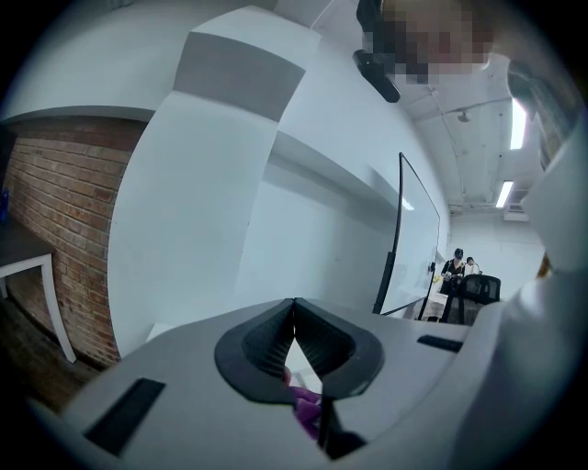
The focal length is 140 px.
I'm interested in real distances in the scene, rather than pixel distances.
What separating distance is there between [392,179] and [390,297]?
77.2cm

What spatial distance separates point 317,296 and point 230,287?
558mm

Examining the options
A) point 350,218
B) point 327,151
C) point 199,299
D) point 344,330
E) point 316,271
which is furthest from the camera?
point 350,218

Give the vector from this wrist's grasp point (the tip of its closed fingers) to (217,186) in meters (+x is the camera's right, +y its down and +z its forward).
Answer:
(-0.220, -0.183, 0.237)

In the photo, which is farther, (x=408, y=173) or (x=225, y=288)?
(x=408, y=173)

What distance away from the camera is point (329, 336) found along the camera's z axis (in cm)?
6.8

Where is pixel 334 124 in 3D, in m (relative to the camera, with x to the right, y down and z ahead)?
(0.202, -0.534, 0.560)

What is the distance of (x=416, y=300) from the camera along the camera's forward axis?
2.896ft

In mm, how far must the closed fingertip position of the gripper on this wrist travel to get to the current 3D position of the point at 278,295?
615

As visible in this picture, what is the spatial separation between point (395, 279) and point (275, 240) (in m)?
0.644

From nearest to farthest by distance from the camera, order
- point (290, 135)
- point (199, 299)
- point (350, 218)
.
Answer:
point (199, 299) → point (290, 135) → point (350, 218)

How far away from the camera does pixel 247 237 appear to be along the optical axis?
1.894ft

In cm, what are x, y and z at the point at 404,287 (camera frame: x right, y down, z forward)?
(68.4, 33.7, 68.7)

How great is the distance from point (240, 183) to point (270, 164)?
0.924ft

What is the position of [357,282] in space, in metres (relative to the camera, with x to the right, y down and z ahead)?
(0.469, 0.358, 0.927)

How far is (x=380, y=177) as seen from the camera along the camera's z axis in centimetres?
73.4

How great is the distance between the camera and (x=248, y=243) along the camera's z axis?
0.581m

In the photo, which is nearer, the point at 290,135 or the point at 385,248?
the point at 290,135

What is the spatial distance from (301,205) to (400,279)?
67.5 cm

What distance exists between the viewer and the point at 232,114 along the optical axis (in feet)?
1.116

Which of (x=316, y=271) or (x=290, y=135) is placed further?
(x=316, y=271)

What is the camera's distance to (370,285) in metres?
1.012

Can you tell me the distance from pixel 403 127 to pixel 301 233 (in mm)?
1662

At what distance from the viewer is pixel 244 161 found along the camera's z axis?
0.374 m

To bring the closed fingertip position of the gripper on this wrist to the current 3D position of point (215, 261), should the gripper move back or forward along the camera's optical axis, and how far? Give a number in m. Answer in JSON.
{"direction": "forward", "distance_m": 0.245}

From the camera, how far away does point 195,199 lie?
0.324 meters

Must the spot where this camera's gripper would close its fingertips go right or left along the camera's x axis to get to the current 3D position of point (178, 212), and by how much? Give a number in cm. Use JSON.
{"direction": "left", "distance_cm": 31.5}
